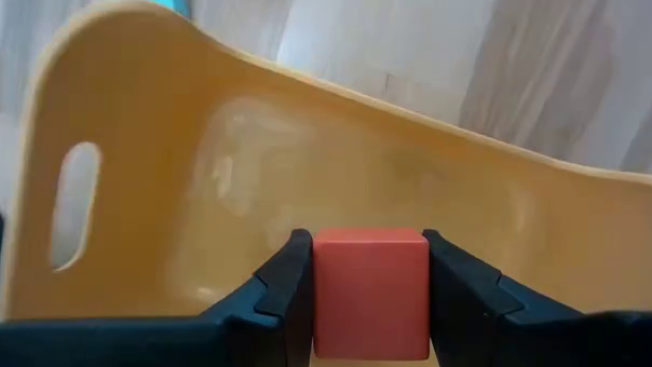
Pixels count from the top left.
At what distance from the camera does the yellow tray seen at (307, 175) appear?
Answer: approx. 17.5 cm
Compute the norm of the vector from the yellow tray seen at (307, 175) to the red block seen at (370, 293).
Answer: approx. 9.6 cm
Determine whether the red block seen at (370, 293) is positioned farther from the camera than pixel (161, 194). (yes/no)
Answer: no
For this image, determine the depth of pixel (575, 12).
Answer: approx. 15.7 cm
Let me check the distance from pixel (575, 12) to pixel (566, 136).
Answer: approx. 5.7 cm
I'd like the distance from the camera to pixel (566, 136).
Answer: approx. 17.0 cm
